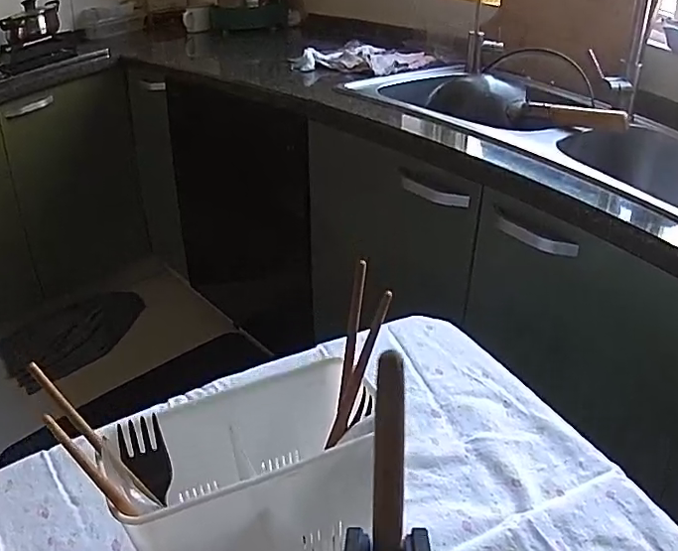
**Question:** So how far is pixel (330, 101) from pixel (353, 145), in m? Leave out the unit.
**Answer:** 0.098

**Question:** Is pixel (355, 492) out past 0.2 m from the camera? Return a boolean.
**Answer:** True

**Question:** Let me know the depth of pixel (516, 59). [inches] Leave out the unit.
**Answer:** 48.7

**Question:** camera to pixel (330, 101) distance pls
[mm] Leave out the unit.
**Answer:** 1058

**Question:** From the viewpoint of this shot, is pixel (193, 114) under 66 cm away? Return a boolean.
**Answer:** False

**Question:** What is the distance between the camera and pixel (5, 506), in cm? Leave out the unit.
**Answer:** 42.8

